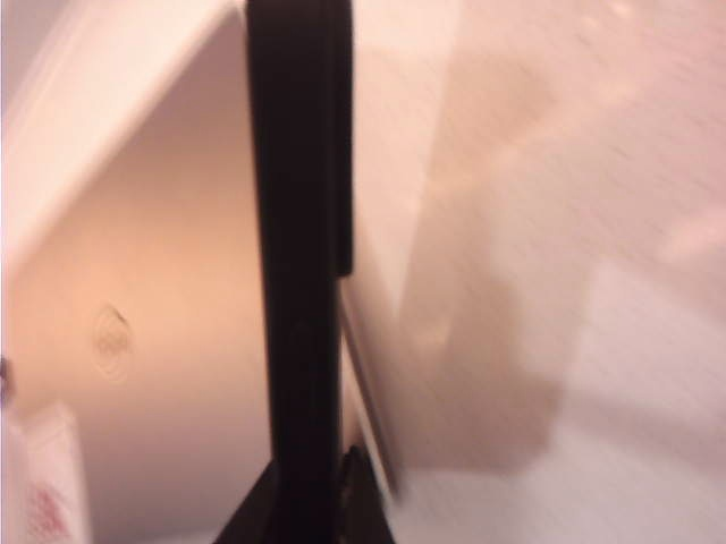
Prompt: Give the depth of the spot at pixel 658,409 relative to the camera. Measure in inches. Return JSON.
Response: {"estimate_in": 5.4}

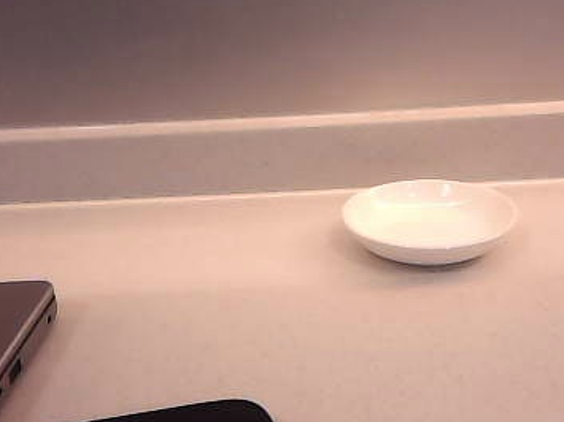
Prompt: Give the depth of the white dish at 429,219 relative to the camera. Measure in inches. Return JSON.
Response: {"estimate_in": 17.3}

